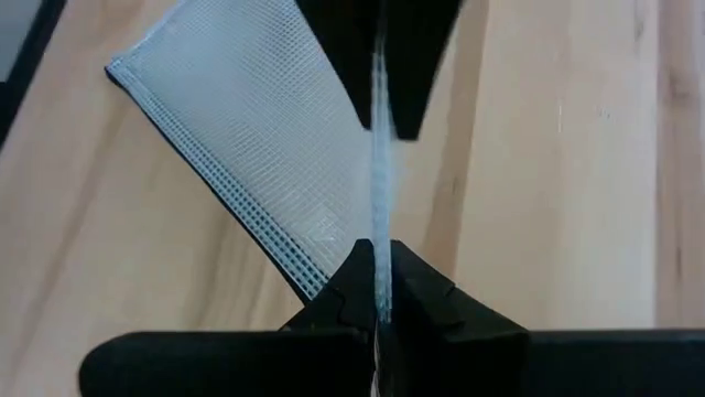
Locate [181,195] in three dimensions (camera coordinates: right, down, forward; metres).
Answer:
(-0.098, -0.001, 0.209)

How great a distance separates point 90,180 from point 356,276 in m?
0.214

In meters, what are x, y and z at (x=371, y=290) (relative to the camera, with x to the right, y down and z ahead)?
(0.005, 0.019, 0.073)

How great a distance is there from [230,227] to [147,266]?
5.2 cm

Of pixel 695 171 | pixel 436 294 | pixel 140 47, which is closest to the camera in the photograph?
pixel 436 294

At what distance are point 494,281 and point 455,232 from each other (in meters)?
0.031

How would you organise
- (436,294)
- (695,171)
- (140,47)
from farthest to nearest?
(140,47) > (695,171) > (436,294)

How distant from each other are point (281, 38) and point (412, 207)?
13.4 cm

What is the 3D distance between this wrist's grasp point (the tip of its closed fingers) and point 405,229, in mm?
84

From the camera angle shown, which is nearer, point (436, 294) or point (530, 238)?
point (436, 294)

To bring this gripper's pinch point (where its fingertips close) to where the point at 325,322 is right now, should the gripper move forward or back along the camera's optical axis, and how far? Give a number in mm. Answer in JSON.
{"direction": "back", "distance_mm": 49}

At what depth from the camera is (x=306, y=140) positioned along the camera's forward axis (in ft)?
0.675

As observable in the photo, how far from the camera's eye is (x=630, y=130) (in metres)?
0.189

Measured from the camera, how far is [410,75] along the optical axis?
68 mm

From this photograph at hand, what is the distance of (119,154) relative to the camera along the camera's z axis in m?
0.220

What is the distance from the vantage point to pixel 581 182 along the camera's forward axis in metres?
0.186

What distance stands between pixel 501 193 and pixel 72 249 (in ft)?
0.809

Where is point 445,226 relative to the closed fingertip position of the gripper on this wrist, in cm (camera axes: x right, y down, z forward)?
(4.0, -0.3, 8.0)

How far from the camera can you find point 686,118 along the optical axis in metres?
0.188

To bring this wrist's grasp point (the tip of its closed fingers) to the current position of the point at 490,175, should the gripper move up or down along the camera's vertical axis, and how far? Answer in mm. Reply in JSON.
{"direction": "up", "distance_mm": 30}

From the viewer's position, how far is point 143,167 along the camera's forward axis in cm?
21.6

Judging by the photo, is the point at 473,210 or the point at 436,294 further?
the point at 473,210

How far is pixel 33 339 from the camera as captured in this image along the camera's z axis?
19.8 cm

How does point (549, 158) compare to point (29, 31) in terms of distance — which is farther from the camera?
point (29, 31)

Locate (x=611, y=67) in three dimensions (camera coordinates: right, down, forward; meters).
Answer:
(0.147, -0.073, 0.199)

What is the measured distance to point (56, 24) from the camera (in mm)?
250

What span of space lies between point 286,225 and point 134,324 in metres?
0.099
